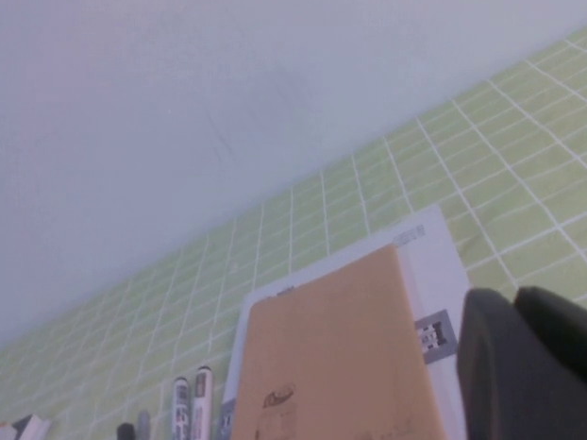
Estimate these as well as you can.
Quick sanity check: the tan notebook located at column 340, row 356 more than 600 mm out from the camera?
no
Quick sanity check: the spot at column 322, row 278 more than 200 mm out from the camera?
yes
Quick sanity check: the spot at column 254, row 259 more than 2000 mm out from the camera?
no
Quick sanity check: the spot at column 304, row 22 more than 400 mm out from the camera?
yes
